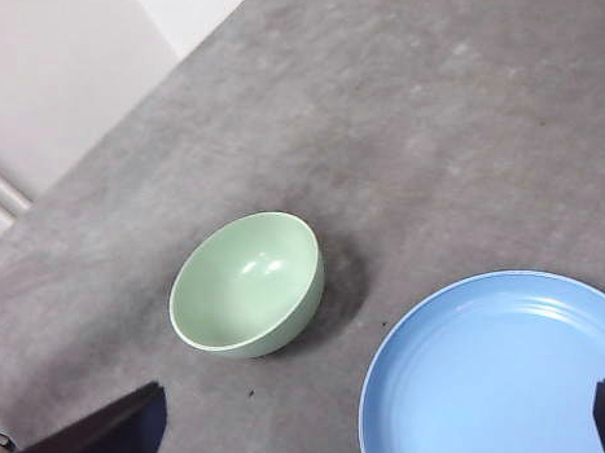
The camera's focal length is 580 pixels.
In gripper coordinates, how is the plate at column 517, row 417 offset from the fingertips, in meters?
Right: 0.092 m, down: 0.169 m and forward: 0.223 m
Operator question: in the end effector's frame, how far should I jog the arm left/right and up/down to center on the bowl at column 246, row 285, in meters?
Left: 0.123 m and down: 0.146 m
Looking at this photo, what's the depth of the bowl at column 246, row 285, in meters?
0.540 m
